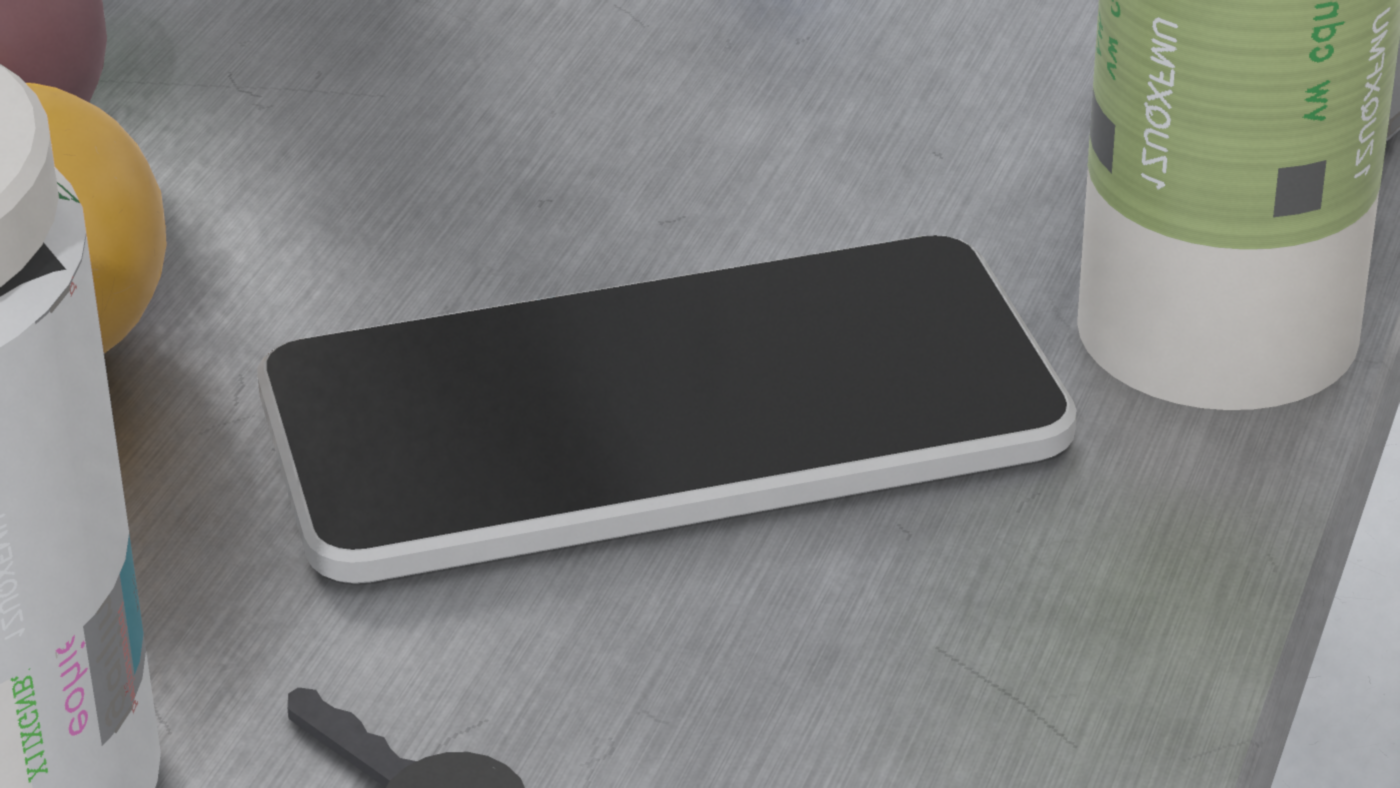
### Estimate the distance from the camera to the phone at column 654, row 406.
67.9 centimeters

### How far is the point at column 355, row 576 from me, looking through this camera?
64.4 centimeters

### Can you tell how far the point at column 610, row 341 is from the camera?
69.8 centimeters

### I'm wondering how far the point at column 351, row 413 is from the phone at column 654, row 406.
6.2 centimeters

### Measure the straight-line distance from the point at column 610, row 341 to the point at column 435, row 430.
4.6 centimeters

